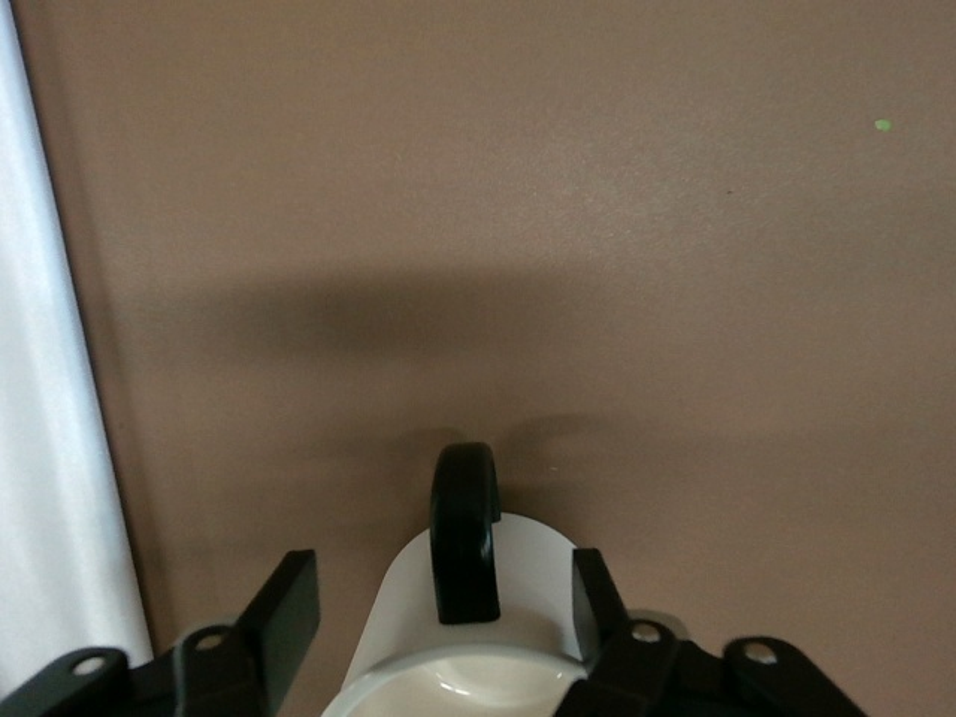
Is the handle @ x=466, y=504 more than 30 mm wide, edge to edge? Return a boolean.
False
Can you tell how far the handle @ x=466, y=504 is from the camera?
About 15.0 cm
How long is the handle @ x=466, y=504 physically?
About 5.0 cm
